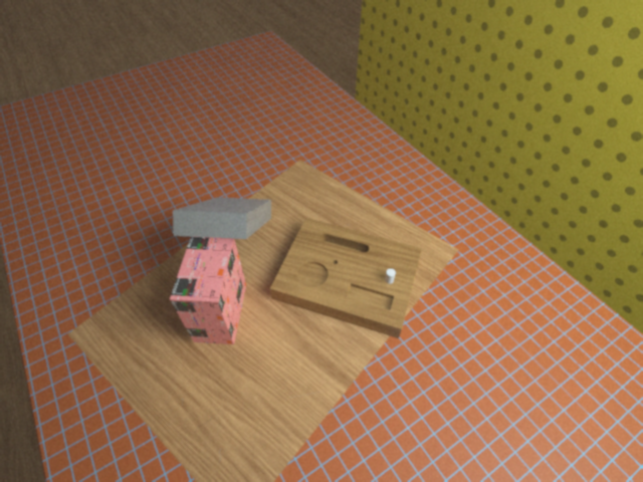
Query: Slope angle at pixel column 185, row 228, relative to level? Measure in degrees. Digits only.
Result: 50
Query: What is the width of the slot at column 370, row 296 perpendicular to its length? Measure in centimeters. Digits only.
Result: 2
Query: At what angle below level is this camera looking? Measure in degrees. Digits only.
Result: 51
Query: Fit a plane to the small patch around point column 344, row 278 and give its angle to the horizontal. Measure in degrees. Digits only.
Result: 0
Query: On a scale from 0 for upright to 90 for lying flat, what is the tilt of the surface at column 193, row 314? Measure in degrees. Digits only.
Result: 0
